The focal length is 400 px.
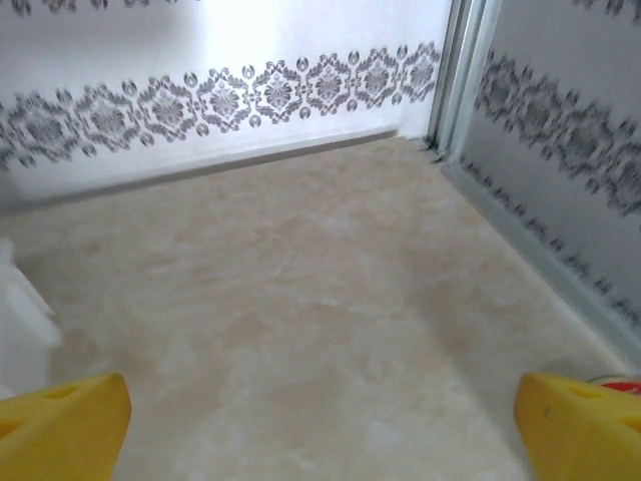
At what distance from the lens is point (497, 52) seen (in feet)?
1.404

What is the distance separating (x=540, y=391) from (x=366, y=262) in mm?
269

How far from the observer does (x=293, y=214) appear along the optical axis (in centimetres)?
39.8

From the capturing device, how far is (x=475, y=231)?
379 mm

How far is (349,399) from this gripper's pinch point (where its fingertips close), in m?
0.185

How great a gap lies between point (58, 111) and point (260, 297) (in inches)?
10.77

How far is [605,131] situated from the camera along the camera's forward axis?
330mm

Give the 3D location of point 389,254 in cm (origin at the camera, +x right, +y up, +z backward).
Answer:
(6.2, -0.8, -36.0)

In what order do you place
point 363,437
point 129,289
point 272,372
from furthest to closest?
1. point 129,289
2. point 272,372
3. point 363,437

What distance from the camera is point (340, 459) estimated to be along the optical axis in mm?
237

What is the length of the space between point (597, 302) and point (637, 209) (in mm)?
85

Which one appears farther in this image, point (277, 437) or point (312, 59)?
point (312, 59)

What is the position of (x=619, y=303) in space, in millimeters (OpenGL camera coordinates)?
(266, -52, -347)

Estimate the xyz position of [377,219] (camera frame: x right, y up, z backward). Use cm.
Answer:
(5.6, 2.5, -39.3)

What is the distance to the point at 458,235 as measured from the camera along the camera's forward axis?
37.5cm

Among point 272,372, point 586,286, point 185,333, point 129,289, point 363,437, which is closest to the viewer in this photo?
point 363,437

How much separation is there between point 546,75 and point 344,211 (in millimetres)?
234

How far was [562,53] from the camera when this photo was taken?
35.3 cm

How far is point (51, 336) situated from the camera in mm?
287

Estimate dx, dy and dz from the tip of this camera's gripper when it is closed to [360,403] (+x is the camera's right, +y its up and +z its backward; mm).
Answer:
(26, -70, -168)

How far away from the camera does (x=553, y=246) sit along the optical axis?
407 mm

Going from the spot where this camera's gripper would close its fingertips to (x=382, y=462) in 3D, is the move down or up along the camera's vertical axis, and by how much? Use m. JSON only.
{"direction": "down", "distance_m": 0.096}

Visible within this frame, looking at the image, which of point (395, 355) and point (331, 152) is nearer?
point (395, 355)

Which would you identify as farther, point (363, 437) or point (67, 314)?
point (67, 314)

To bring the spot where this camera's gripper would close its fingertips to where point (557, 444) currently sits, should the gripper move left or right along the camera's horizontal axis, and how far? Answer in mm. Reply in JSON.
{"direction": "right", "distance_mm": 47}

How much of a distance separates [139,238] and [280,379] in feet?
0.668

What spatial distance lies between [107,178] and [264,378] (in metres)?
0.307
